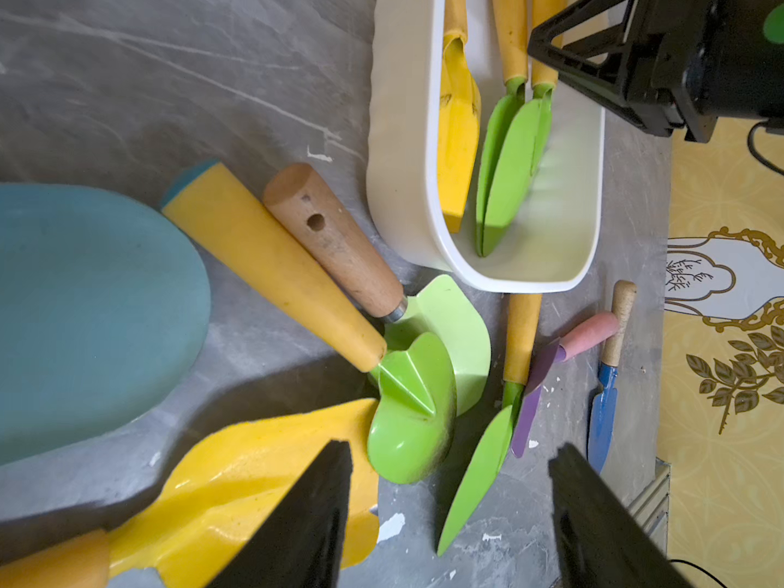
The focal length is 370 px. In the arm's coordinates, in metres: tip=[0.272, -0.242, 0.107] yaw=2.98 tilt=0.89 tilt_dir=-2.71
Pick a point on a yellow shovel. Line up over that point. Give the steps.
Yellow shovel: pixel (239, 472)
Where the gripper would land: (282, 372)
Offset right in the picture ≈ -0.021 m
Offset up in the picture ≈ -0.032 m
Picture right, in the arm's axes = (cos(yaw), sin(yaw)) = (cos(2.98), sin(2.98)) = (-0.987, 0.161)
Picture up, in the arm's axes = (-sin(yaw), cos(yaw)) = (-0.161, -0.987)
Move = offset right · picture right + offset up · picture up = -0.021 · (-0.987, 0.161) + (-0.032) · (-0.161, -0.987) = (0.026, 0.028) m
New position = tip + move = (0.272, -0.242) + (0.026, 0.028) = (0.298, -0.214) m
Distance to move = √(0.026² + 0.028²) = 0.038 m
Lined up to begin with (within 0.02 m)? 0.038 ≥ 0.02, so no
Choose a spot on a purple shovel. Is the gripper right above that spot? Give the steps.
Purple shovel: pixel (599, 326)
Where the gripper would land: (282, 372)
Offset right in the picture ≈ 0.306 m
Offset up in the picture ≈ -0.022 m, ignoring height (the point only appears above the landing spot because of the viewpoint)
Picture right, in the arm's axes = (cos(yaw), sin(yaw)) = (cos(2.98), sin(2.98)) = (-0.987, 0.161)
Picture up, in the arm's axes = (-sin(yaw), cos(yaw)) = (-0.161, -0.987)
Move = offset right · picture right + offset up · picture up = 0.306 · (-0.987, 0.161) + (-0.022) · (-0.161, -0.987) = (-0.298, 0.071) m
New position = tip + move = (0.272, -0.242) + (-0.298, 0.071) = (-0.026, -0.171) m
Distance to move = √((-0.298)² + 0.071²) = 0.306 m
Lined up (within 0.02 m)? 0.306 ≥ 0.02, so no
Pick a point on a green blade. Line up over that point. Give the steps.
Green blade: pixel (512, 101)
Where the gripper would land: (282, 372)
Offset right in the picture ≈ 0.124 m
Offset up in the picture ≈ 0.137 m
Picture right, in the arm's axes = (cos(yaw), sin(yaw)) = (cos(2.98), sin(2.98)) = (-0.987, 0.161)
Picture up, in the arm's axes = (-sin(yaw), cos(yaw)) = (-0.161, -0.987)
Move = offset right · picture right + offset up · picture up = 0.124 · (-0.987, 0.161) + 0.137 · (-0.161, -0.987) = (-0.144, -0.115) m
New position = tip + move = (0.272, -0.242) + (-0.144, -0.115) = (0.128, -0.357) m
Distance to move = √((-0.144)² + (-0.115)²) = 0.184 m
Lined up to begin with (within 0.02 m)? 0.184 ≥ 0.02, so no
